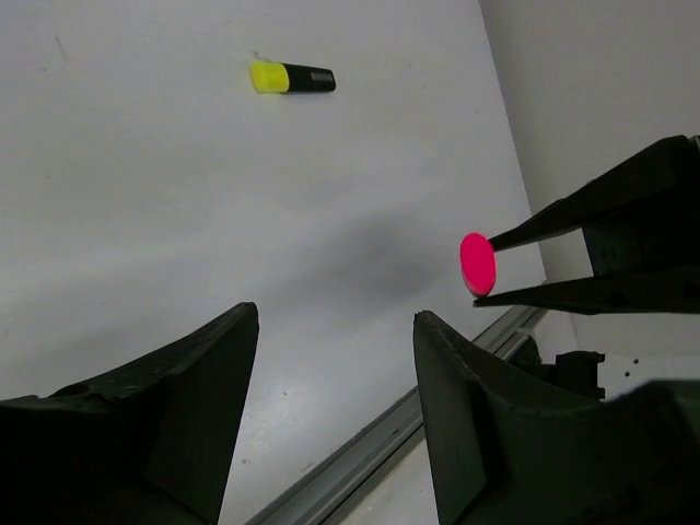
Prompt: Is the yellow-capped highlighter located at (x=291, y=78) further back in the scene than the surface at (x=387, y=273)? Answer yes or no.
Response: No

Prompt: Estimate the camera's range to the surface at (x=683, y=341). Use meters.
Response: Roughly 0.764 m from the viewpoint.

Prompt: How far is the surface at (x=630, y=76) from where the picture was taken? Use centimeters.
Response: The camera is 71.1 cm from the surface at (x=630, y=76).

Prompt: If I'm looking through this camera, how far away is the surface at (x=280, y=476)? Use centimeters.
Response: It's about 36.9 cm away.

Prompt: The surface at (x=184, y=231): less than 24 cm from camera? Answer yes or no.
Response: No

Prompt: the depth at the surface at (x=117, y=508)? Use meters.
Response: 0.068 m or so.

